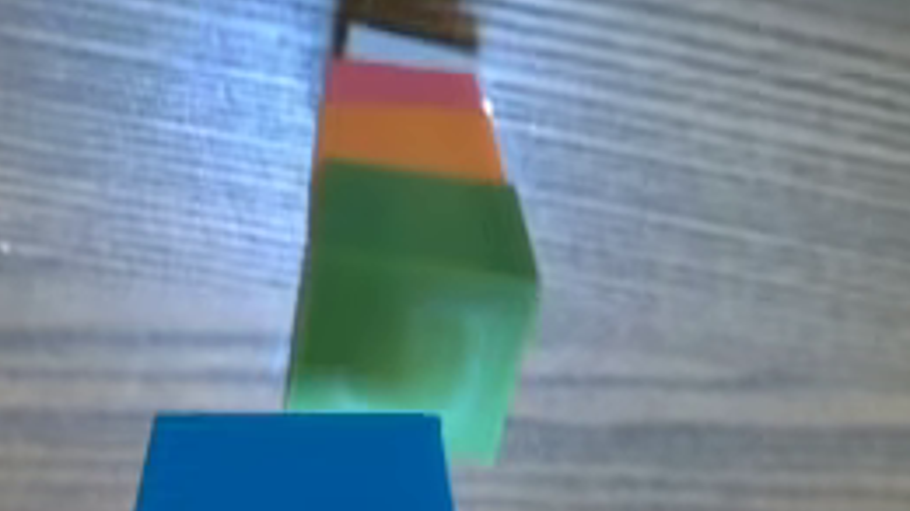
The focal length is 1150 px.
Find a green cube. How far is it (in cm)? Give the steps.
Position in the image: (418, 302)
Edge pixels: (300, 297), (529, 331)
Apparent size = √((529 − 300)² + (331 − 297)²) = 232 px
Physical size ≈ 2.6 cm
Distance = focal length × physical size ÷ apparent size = 1150 × 2.6 ÷ 232 = 12.9 cm
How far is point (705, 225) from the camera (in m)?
0.234
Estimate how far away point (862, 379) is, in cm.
25.0
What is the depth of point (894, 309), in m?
0.242
